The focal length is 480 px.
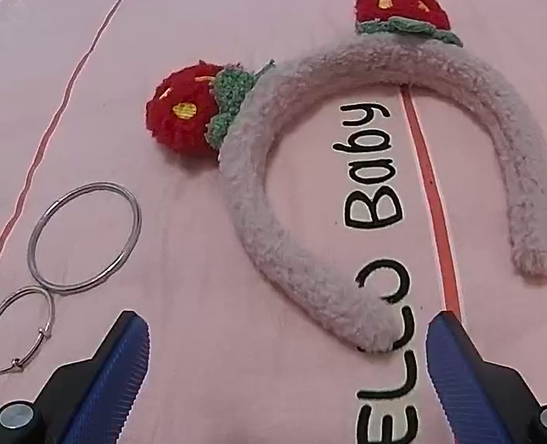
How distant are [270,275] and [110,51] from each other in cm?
27.3

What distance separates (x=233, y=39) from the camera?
32.6 cm

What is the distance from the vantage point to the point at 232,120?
224mm

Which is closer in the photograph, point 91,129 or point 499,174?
point 499,174

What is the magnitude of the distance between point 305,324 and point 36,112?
0.922 ft

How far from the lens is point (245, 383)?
18.3 cm

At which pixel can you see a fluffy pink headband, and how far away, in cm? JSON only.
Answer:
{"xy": [520, 153], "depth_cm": 18.8}

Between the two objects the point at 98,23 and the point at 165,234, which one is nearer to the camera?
the point at 165,234

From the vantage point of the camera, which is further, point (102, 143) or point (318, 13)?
point (318, 13)

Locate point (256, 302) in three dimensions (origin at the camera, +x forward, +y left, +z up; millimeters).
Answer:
(203, 8, -34)

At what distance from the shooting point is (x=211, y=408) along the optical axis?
0.18 meters

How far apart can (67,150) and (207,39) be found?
0.13 metres

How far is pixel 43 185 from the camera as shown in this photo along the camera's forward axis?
0.28 metres

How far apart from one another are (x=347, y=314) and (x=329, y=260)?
0.04 m

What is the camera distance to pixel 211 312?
205 mm

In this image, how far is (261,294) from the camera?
0.670 ft

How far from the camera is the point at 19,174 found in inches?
11.78

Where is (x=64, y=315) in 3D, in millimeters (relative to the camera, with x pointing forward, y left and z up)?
(222, 106, -48)
